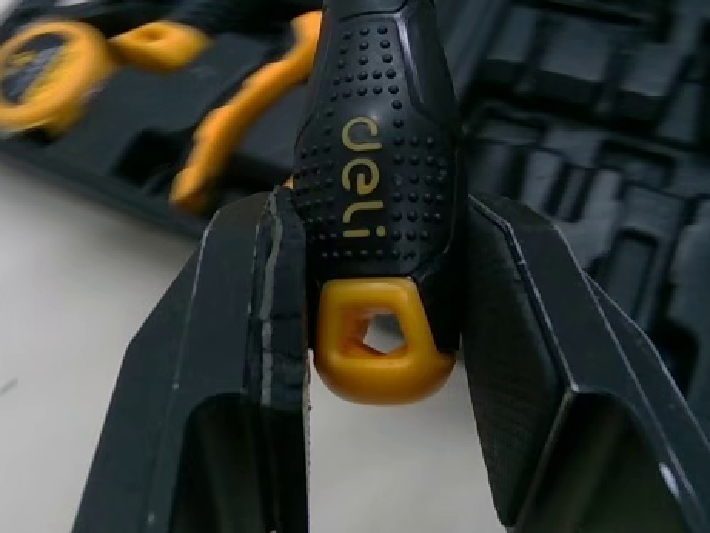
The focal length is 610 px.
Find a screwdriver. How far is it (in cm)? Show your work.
Location: (378, 156)
Endpoints: (296, 141), (459, 141)
Span in pixels = 459 − 296 = 163 px
Real span ≈ 2.3 cm
Distance = focal length × real span / span in pixels = 610 × 2.3 / 163 = 8.6 cm
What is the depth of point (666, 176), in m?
0.184
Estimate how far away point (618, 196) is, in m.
0.183
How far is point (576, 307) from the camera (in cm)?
6.3
